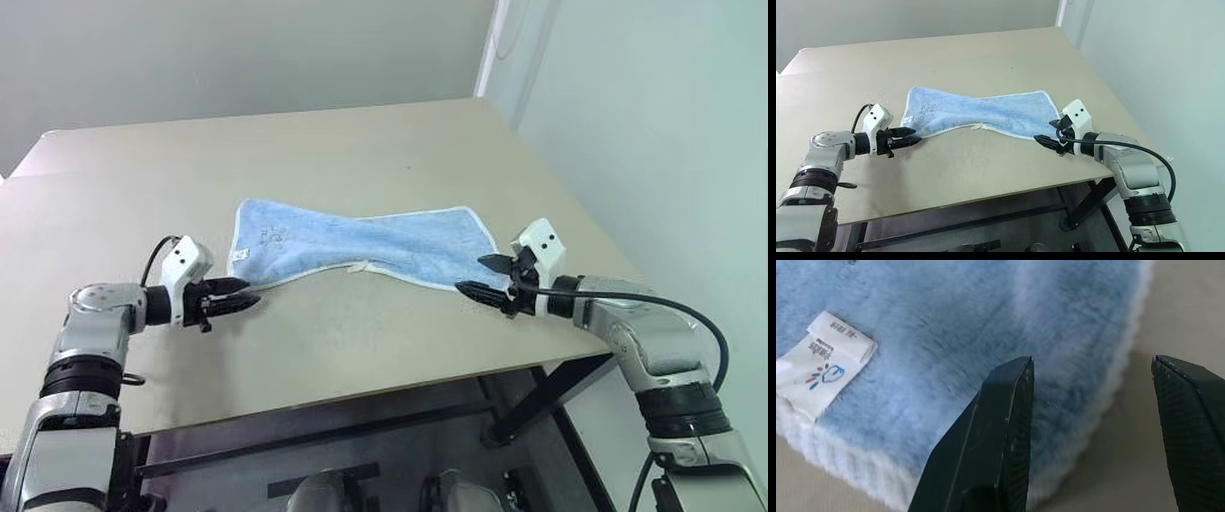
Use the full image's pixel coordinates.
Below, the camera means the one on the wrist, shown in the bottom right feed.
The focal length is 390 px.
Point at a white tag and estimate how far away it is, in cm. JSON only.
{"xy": [821, 363], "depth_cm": 11.2}
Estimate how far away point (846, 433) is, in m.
0.105
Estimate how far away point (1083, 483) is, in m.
0.091
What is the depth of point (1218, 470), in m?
0.063
